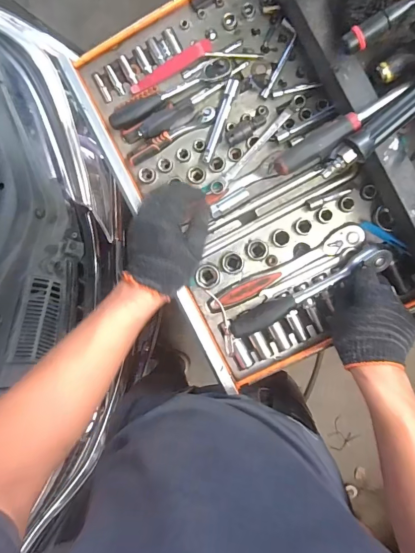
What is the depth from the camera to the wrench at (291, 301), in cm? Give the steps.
Opposite edges: (230, 330), (390, 251)
True size across the line of sight ≈ 26.3 cm
Apparent size = √((390 - 230)² + (330 - 251)²) = 178 px
Focal length ≈ 370 px
Depth = focal length × true size / apparent size = 370 × 26.3 / 178 = 54.7 cm
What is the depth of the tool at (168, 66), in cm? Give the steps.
Opposite edges: (131, 93), (210, 42)
True size across the line of sight ≈ 14.2 cm
Apparent size = √((210 - 131)² + (93 - 42)²) = 94 px
Depth = focal length × true size / apparent size = 370 × 14.2 / 94 = 55.9 cm
